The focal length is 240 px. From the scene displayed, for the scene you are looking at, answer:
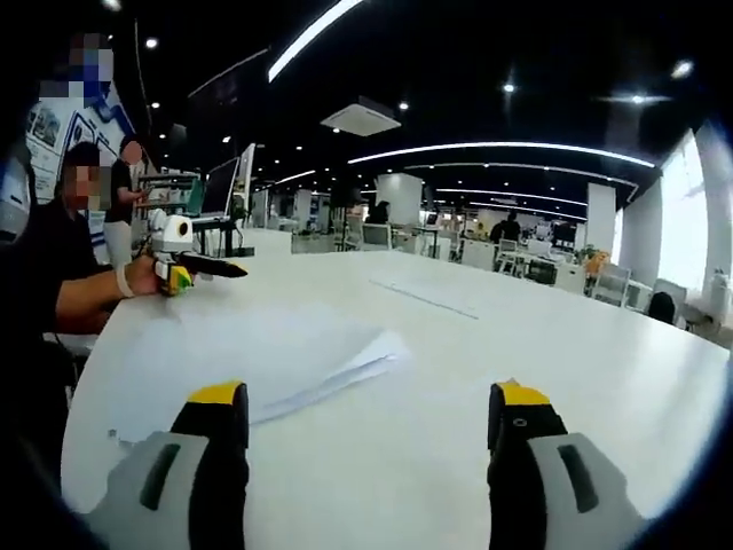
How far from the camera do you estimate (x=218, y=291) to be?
294mm

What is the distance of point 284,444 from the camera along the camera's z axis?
0.10m

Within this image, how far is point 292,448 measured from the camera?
100 millimetres

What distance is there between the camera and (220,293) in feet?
0.95

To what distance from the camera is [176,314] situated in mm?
226
